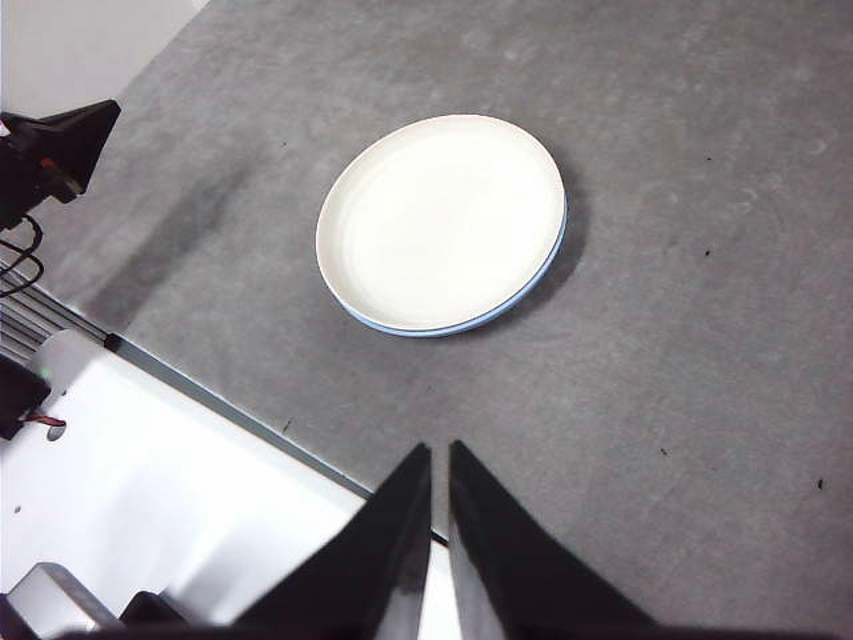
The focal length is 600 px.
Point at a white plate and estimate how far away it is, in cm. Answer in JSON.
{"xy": [444, 220], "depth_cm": 50.1}
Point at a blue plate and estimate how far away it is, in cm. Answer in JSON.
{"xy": [460, 324], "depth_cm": 42.9}
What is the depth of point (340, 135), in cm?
61.4
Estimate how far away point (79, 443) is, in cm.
50.6
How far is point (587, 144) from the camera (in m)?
0.51
